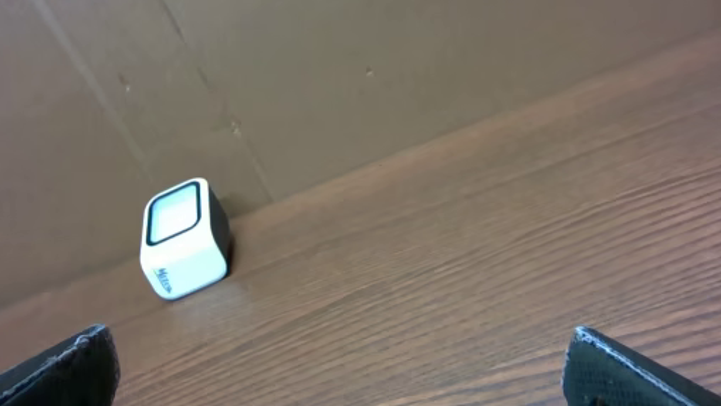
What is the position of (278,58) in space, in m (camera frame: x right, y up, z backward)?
(-0.104, 0.183, -0.572)

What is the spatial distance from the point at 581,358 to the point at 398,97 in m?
0.538

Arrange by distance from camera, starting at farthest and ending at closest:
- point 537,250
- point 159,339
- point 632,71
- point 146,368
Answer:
point 632,71 → point 159,339 → point 146,368 → point 537,250

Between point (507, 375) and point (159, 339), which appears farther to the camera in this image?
point (159, 339)

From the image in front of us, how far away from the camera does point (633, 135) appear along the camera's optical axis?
1.492 feet

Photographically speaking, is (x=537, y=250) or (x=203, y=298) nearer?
(x=537, y=250)

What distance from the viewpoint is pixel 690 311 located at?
0.929 feet

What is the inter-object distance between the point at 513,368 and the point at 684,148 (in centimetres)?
26.8

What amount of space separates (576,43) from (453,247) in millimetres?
346

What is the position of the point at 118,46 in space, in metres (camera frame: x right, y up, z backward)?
(-0.304, 0.197, -0.554)

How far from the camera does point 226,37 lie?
55.6cm

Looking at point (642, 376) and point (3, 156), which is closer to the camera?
point (642, 376)

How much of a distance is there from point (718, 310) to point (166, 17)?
1.942 feet

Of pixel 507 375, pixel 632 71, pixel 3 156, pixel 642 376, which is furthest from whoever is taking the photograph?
pixel 3 156

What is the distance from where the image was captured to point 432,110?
613mm

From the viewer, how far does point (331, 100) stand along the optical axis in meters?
0.600

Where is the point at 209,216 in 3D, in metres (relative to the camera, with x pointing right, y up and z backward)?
(-0.176, -0.015, -0.528)

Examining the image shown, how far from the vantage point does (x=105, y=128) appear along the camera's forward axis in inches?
23.75

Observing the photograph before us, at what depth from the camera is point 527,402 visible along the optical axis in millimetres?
275

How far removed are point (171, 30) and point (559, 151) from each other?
47.3 cm

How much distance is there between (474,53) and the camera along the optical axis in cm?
58.1

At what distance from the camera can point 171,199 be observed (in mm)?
565

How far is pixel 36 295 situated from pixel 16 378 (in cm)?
80.7
